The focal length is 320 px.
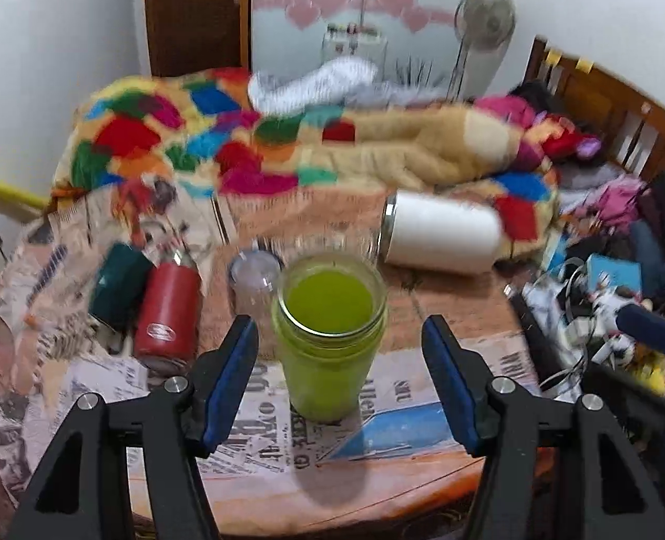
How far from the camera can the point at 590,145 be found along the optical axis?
768 mm

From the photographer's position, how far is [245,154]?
0.652 meters

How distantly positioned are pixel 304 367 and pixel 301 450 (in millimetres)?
142

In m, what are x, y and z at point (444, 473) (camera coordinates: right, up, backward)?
(0.100, -0.190, -0.241)

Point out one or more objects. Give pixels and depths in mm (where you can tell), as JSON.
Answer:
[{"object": "white cup", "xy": [440, 231], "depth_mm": 333}, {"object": "colourful blanket", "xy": [288, 138], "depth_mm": 736}, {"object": "clear lidded cup", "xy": [252, 277]}, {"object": "dark green cup", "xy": [120, 284], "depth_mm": 287}, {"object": "newspaper-covered table", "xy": [391, 459], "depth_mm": 253}, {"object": "red bottle", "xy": [168, 311], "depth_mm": 277}]

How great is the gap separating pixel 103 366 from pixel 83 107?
2.928ft

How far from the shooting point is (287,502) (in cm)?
22.3

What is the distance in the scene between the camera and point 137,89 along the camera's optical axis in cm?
69.0

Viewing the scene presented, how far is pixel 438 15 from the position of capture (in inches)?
60.68

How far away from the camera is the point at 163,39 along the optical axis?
1.859 m

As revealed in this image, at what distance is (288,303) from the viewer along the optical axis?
6.30 inches

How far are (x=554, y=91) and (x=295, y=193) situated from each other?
4.539ft

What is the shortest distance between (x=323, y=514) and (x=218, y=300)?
9.76 inches

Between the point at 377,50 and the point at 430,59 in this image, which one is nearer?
the point at 377,50

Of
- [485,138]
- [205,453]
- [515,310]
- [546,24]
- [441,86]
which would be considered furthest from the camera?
[441,86]

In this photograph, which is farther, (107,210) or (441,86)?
(441,86)

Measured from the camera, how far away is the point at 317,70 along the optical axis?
5.925 feet

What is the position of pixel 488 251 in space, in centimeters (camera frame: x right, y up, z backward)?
(17.5, 1.8, -33.5)
